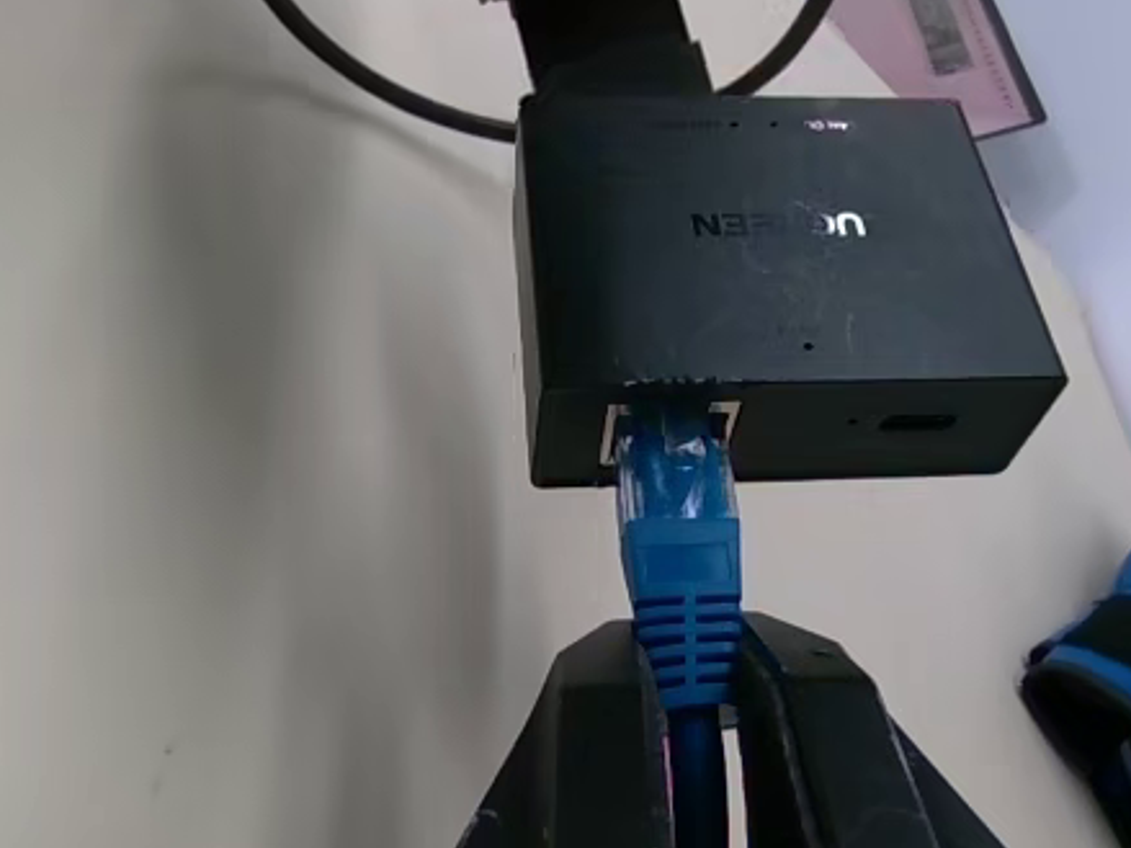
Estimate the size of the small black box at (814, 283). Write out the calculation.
True size ≈ 5.6 cm
Edge pixels: (520, 292), (1025, 278)
Size in the image = √((1025 - 520)² + (292 - 278)²) = 505 px
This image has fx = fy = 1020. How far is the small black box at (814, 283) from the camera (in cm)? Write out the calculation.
Distance from the camera = focal length × true size / size in the image = 1020 × 5.6 / 505 = 11.3 cm
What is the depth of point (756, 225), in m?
0.11
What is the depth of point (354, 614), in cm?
18.2
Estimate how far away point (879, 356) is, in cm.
10.6
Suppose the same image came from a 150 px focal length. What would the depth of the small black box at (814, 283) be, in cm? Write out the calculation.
Distance from the camera = focal length × true size / size in the image = 150 × 5.6 / 505 = 1.7 cm
